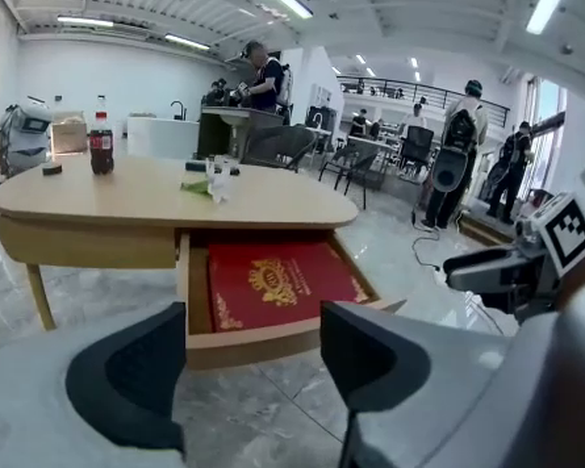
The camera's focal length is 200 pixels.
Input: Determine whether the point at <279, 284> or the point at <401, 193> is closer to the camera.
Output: the point at <279, 284>
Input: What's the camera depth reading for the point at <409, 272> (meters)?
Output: 1.242 m
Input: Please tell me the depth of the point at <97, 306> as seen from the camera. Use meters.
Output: 0.477 m
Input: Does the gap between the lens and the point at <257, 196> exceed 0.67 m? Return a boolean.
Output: false
